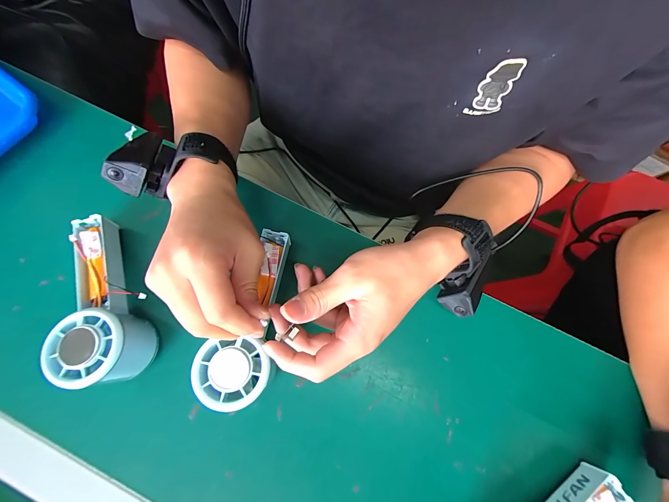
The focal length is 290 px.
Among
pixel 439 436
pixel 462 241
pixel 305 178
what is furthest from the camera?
pixel 305 178

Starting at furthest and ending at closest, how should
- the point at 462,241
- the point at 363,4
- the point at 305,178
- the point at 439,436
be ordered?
the point at 305,178, the point at 439,436, the point at 462,241, the point at 363,4

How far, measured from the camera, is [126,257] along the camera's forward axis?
0.285 m

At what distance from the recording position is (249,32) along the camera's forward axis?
9.48 inches

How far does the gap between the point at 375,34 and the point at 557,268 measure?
579mm

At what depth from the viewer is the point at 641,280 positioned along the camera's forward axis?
0.936ft

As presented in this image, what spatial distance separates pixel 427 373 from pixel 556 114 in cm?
24.0

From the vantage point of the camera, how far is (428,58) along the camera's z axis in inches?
7.50

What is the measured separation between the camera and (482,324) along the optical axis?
0.299 metres

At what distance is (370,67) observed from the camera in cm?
21.7

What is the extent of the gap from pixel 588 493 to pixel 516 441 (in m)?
0.054

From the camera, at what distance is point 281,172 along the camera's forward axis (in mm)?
492

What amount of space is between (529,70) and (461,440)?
299mm

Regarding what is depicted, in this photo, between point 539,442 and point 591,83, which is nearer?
point 591,83

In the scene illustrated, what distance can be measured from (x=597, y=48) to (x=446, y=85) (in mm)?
82

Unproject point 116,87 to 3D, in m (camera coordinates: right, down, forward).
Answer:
(-0.384, -0.288, 0.514)

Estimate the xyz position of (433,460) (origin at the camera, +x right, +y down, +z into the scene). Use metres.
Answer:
(0.088, 0.188, 0.261)

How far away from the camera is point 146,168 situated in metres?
0.228

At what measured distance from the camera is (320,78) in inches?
9.56

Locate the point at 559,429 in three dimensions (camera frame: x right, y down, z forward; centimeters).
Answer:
(21.2, 16.8, 27.5)

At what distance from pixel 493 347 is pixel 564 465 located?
114 mm

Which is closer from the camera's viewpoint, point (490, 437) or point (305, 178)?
point (490, 437)

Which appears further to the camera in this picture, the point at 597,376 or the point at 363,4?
the point at 597,376
